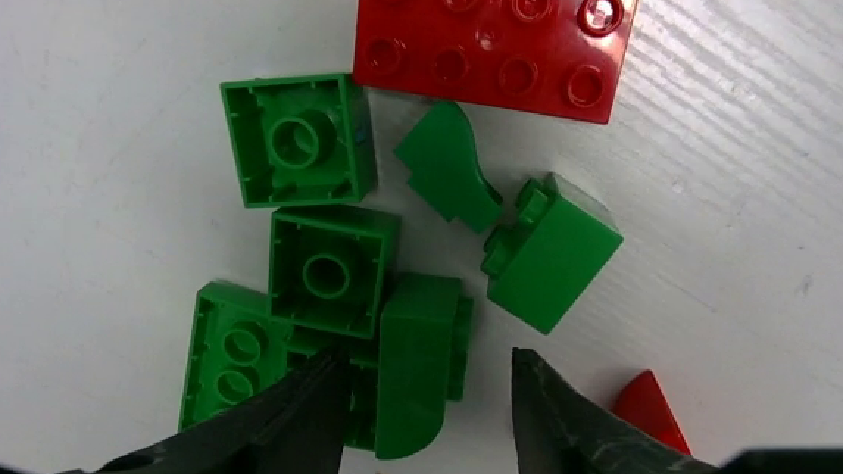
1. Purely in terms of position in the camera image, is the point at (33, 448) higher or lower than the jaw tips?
The point at (33, 448) is lower in the camera image.
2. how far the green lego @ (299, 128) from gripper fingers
Distance is 0.070m.
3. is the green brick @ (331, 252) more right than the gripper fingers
nope
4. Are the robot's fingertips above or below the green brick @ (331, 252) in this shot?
In the shot, the robot's fingertips are below the green brick @ (331, 252).
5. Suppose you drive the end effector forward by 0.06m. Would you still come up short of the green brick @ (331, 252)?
nope
